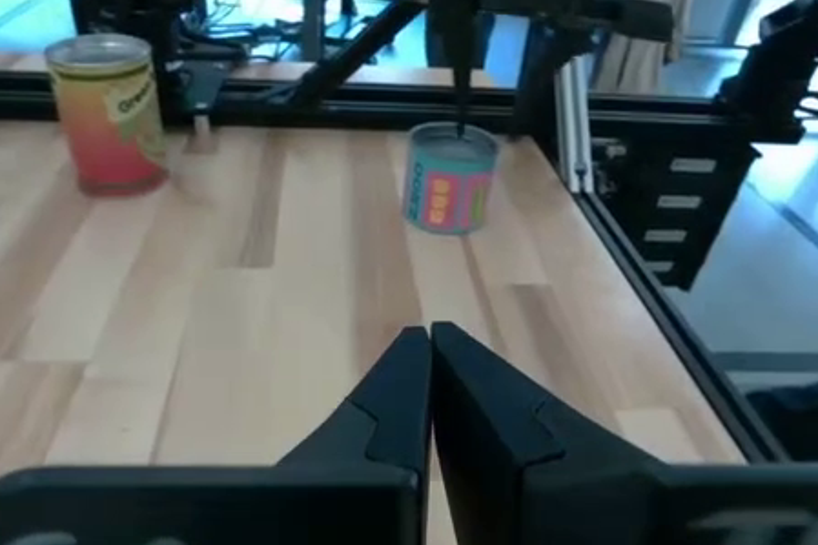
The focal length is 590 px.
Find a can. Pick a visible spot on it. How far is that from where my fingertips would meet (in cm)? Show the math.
Where the fingertips would meet: at (426, 349), depth ~ 11.0 cm
Can: at (101, 61), depth ~ 38.8 cm
Forward = object depth - fingertip depth = 38.8 - 11.0 = 27.8 cm
Right of the fingertips ~ -18.9 cm
Down from the fingertips ~ -14.2 cm
Total distance = sqrt(forward**2 + right**2 + down**2) = sqrt(27.8**2 + (-18.9)**2 + (-14.2)**2) = 36.5 cm
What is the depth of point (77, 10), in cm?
48.0
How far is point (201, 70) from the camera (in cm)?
56.4
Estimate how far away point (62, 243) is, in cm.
38.1
